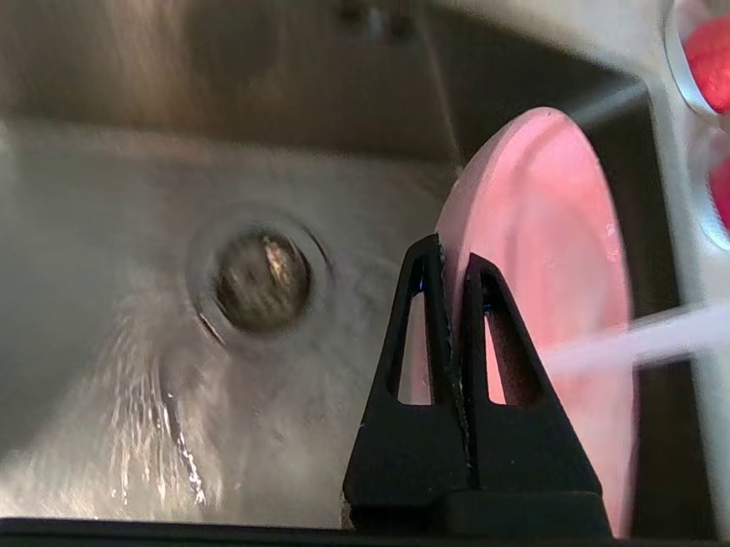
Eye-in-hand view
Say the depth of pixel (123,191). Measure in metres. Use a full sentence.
Measured from the camera, pixel (123,191) is 0.379 m away.
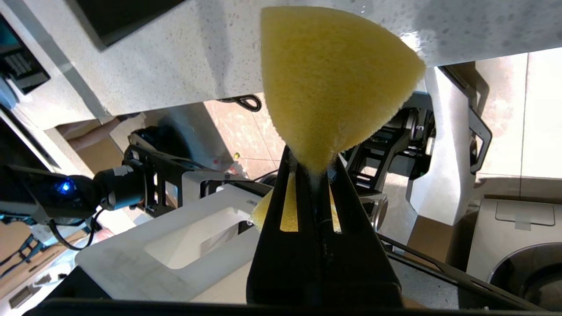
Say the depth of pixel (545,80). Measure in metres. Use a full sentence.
Measured from the camera, pixel (545,80) is 0.812 m away.
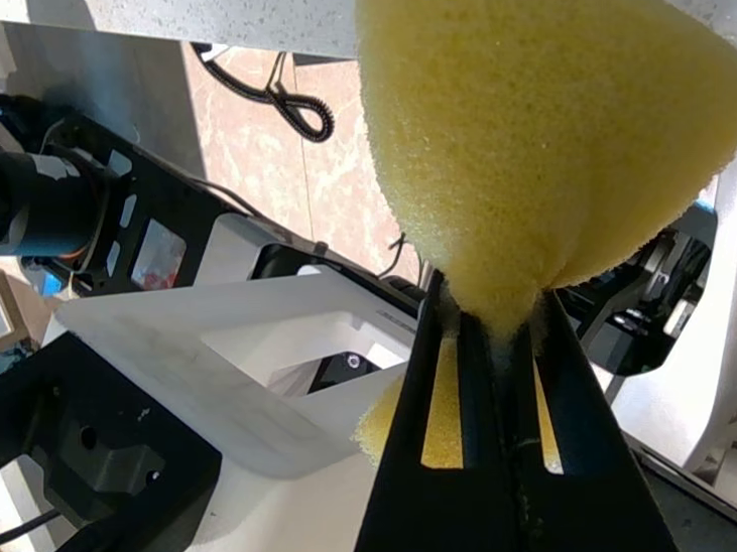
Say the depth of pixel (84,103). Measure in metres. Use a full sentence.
Measured from the camera, pixel (84,103) is 2.163 m away.
